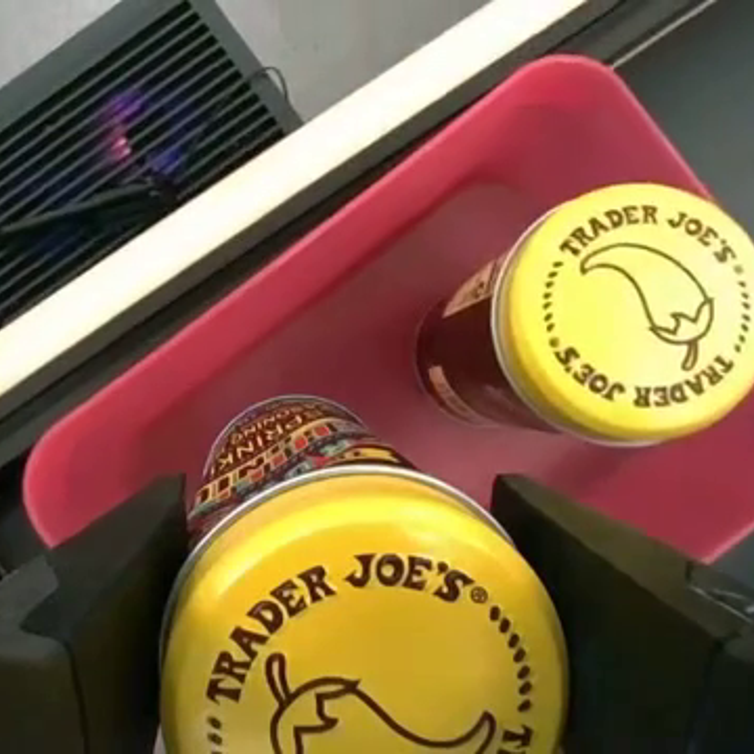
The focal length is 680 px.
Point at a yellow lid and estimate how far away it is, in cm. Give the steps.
Pixel: (365, 639)
Edge pixels: (172, 612), (553, 612)
Apparent size = 553 − 172 = 381 px
True size ≈ 4.3 cm
Depth = focal length × true size ÷ apparent size = 680 × 4.3 ÷ 381 = 7.7 cm
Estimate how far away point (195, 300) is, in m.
0.226
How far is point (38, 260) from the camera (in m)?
0.556
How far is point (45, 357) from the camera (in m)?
0.233
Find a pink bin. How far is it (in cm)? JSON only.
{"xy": [308, 334], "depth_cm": 23.6}
